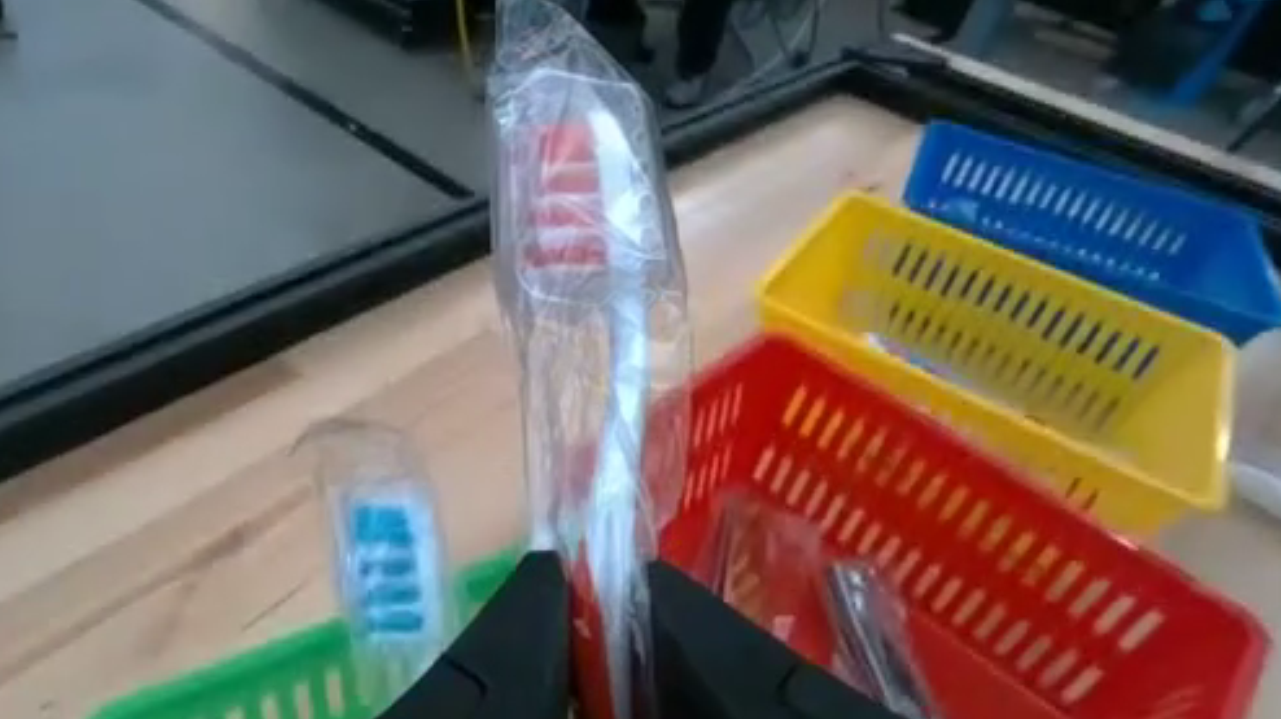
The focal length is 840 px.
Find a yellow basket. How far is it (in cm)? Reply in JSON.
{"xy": [1072, 377], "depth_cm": 33.8}
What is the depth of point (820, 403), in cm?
26.9
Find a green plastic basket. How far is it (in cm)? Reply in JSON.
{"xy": [270, 704], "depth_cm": 17.3}
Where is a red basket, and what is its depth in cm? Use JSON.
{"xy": [1090, 658], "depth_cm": 23.6}
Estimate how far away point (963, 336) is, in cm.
35.5
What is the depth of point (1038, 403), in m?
0.349
